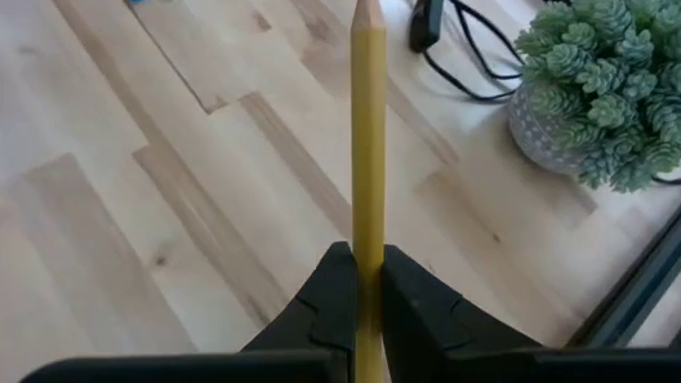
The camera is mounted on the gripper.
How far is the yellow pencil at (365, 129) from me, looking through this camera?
8.9 cm

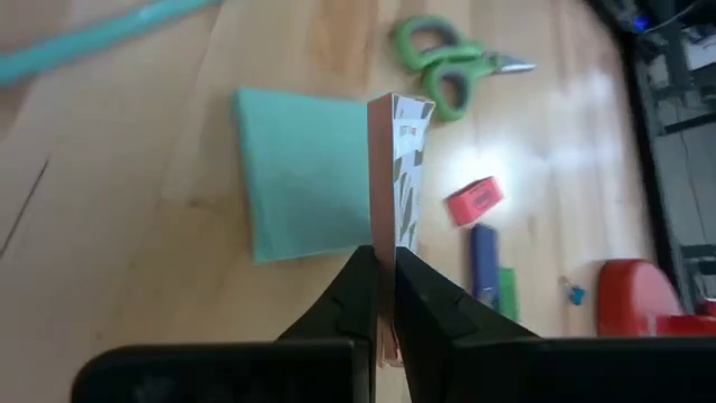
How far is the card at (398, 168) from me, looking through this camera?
10.4 cm

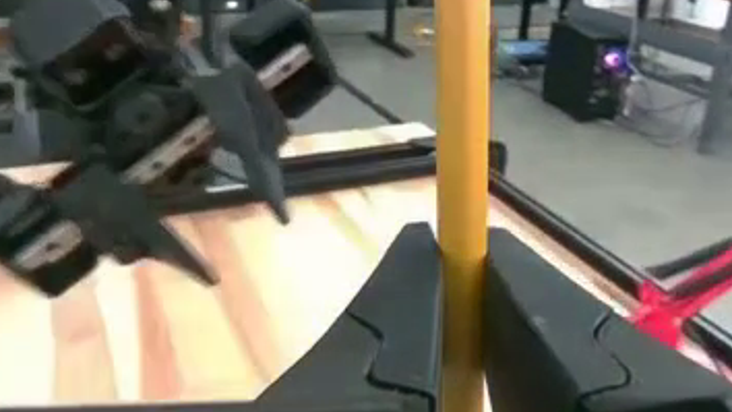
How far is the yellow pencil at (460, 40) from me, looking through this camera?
8.7 cm

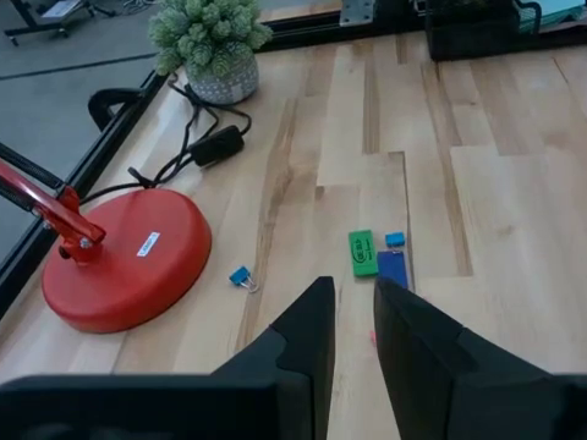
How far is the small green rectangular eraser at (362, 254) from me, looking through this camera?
31.4 cm

